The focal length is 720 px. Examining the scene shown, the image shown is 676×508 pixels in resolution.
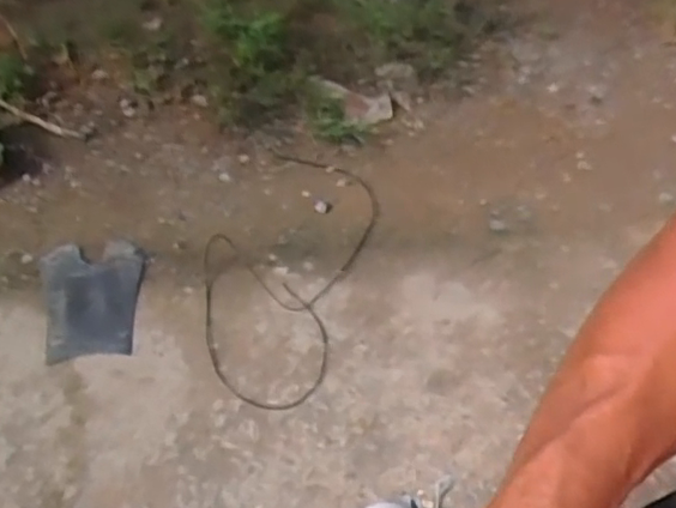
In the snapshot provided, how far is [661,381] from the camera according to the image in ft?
1.123

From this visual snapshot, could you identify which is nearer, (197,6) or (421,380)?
(421,380)

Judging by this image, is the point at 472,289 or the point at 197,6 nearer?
the point at 472,289

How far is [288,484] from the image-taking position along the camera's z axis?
1.357 meters

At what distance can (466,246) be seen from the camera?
1715 mm

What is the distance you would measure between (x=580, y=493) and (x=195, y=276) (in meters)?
1.376

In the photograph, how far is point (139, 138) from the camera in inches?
71.51

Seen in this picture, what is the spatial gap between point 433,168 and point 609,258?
1.579 ft

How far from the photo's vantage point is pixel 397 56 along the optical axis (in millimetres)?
1956

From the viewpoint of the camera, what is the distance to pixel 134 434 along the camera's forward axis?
4.578 ft

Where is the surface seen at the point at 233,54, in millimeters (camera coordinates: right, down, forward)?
(-266, -506, 1838)

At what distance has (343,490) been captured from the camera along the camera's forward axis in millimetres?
1353

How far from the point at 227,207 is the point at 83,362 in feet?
1.628

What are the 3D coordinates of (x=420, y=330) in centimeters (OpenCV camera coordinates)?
(17.7, 16.4, 156.4)

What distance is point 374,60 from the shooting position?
6.378 feet

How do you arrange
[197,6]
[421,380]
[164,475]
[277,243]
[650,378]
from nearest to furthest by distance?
[650,378]
[164,475]
[421,380]
[277,243]
[197,6]

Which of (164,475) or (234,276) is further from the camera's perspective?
(234,276)

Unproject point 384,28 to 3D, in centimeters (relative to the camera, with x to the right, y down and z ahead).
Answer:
(12.0, -58.7, 188.4)

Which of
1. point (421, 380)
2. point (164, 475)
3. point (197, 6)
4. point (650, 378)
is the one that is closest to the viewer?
point (650, 378)

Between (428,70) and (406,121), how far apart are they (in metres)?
0.174

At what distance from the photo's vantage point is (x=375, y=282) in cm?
162.5

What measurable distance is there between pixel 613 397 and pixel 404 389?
3.817 ft

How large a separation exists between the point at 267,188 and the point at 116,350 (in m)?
0.542
